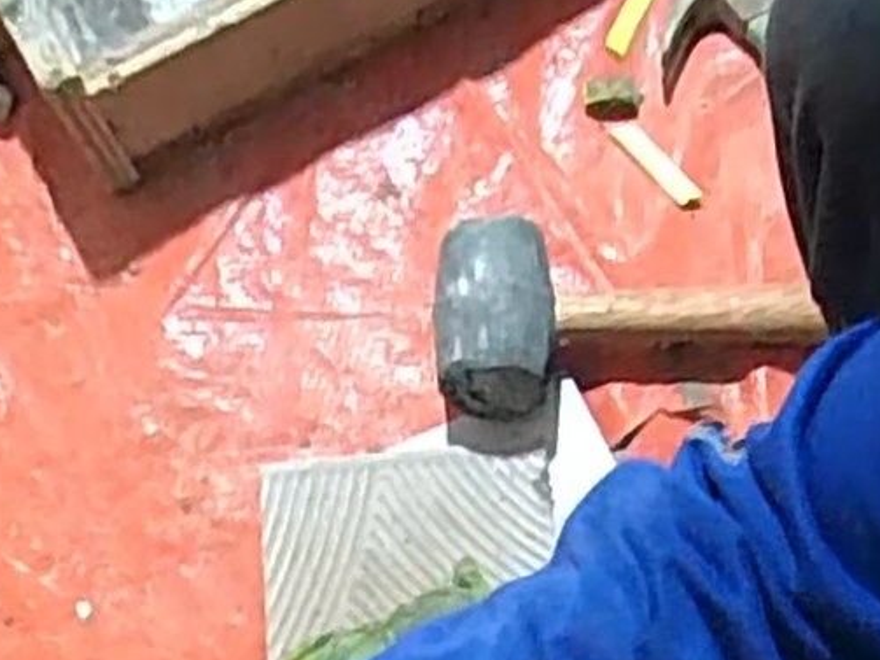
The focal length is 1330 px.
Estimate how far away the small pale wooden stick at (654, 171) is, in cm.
74.3
